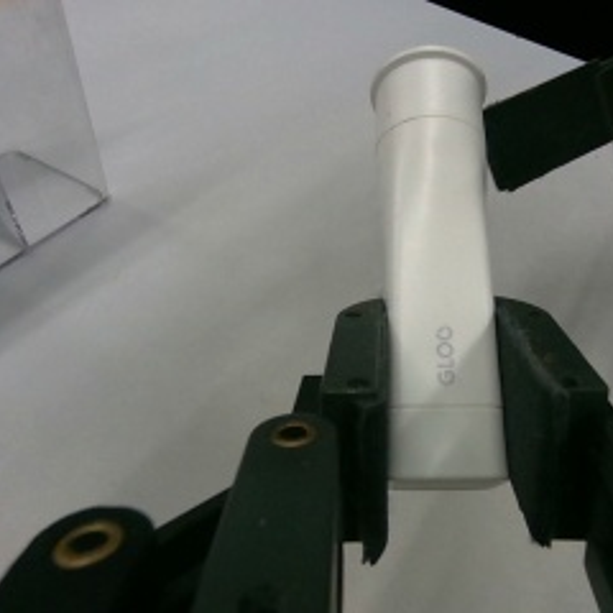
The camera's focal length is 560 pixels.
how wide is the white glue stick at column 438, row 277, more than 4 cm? No.
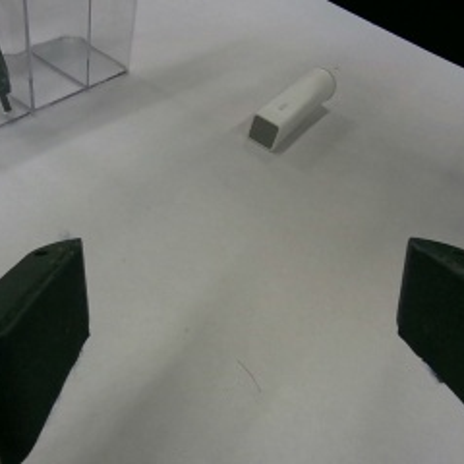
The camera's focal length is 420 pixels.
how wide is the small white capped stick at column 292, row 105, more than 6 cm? No.
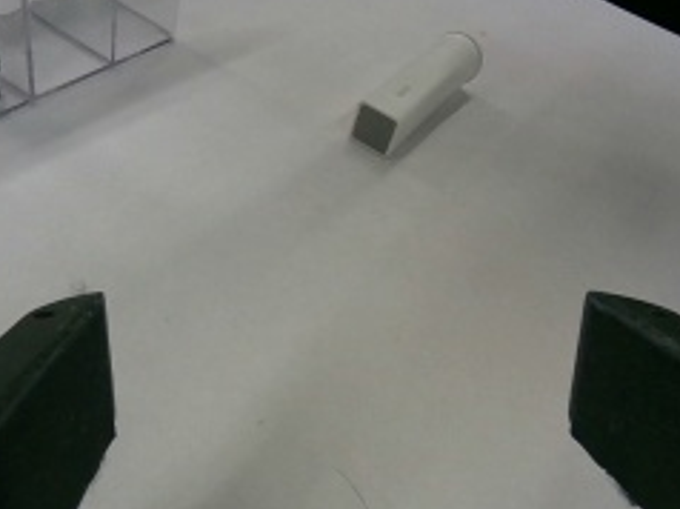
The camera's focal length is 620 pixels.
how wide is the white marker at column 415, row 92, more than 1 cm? Yes.
